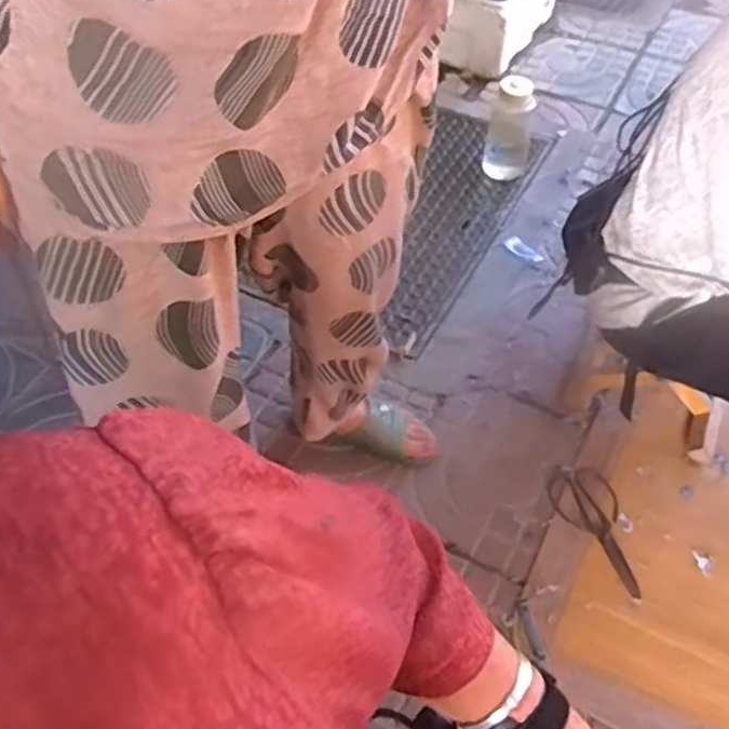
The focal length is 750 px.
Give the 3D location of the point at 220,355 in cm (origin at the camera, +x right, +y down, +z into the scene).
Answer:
(-12.3, -0.7, 64.0)

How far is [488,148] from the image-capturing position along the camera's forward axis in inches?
64.11

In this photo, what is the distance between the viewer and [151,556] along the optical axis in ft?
0.591

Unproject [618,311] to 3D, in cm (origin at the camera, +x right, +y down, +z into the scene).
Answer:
(34.3, -7.1, 100.7)

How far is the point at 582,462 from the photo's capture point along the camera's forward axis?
1.149 meters

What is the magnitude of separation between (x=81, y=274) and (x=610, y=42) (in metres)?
1.853

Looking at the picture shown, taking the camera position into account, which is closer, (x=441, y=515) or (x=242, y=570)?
(x=242, y=570)

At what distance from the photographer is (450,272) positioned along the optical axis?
1.434 metres

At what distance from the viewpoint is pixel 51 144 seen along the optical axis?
47.6 cm

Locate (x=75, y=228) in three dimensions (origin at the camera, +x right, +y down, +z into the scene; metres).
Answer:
(-0.199, -0.093, 0.512)

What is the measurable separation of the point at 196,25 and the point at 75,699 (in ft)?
1.252

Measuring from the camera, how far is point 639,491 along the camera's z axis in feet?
3.686

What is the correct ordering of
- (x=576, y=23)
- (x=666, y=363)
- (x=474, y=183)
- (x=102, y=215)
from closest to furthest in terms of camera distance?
(x=102, y=215) → (x=666, y=363) → (x=474, y=183) → (x=576, y=23)

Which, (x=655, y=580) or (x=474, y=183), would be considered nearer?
(x=655, y=580)

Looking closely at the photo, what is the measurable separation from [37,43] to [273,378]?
2.763 ft

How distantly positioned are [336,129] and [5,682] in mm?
438

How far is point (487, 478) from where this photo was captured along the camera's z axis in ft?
3.714

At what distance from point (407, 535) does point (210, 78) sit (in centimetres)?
30.2

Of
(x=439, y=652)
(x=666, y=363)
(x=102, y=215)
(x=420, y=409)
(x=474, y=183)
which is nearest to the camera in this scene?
(x=439, y=652)

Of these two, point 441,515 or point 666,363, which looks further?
point 441,515

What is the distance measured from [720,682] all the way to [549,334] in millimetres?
597

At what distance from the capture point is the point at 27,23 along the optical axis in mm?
443

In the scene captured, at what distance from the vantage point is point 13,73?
459 millimetres
